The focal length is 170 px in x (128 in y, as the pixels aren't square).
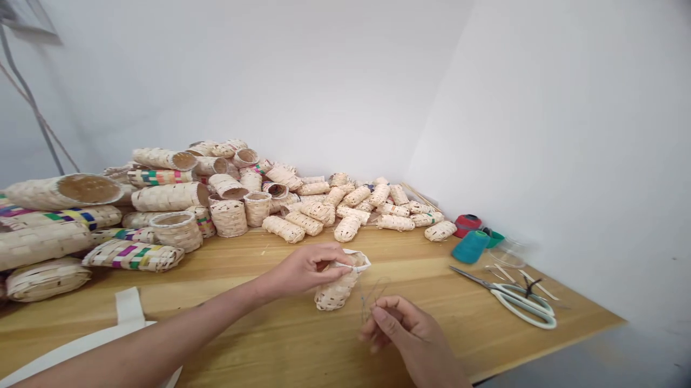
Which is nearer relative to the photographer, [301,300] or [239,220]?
[301,300]

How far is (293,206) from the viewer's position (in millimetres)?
520

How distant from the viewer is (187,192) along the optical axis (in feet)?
1.263

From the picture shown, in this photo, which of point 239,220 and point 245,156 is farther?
point 245,156

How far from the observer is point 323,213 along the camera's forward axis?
44.3 centimetres

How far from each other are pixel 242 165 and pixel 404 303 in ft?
2.032

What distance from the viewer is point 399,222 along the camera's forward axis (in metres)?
0.521

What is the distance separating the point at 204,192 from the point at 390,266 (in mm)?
525

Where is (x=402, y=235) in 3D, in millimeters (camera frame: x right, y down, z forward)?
(179, 166, 519)

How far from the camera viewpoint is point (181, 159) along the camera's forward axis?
1.450 feet

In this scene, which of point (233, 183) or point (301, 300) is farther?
point (233, 183)

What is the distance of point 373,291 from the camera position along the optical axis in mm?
313

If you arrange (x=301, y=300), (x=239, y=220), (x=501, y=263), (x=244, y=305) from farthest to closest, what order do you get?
(x=501, y=263), (x=239, y=220), (x=301, y=300), (x=244, y=305)

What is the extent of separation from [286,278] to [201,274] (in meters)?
0.213

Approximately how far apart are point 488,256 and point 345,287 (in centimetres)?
45.9

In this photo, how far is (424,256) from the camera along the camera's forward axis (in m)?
0.432

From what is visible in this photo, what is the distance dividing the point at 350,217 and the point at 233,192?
34.4cm

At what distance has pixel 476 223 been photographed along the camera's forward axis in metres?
0.525

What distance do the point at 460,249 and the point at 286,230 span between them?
0.435 meters

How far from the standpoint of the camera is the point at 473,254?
0.407m

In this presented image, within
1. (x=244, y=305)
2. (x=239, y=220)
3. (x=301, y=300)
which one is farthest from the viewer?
(x=239, y=220)

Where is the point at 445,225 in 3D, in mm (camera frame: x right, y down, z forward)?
(314, 125, 525)

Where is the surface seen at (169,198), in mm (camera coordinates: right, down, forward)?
(-384, 10, 376)
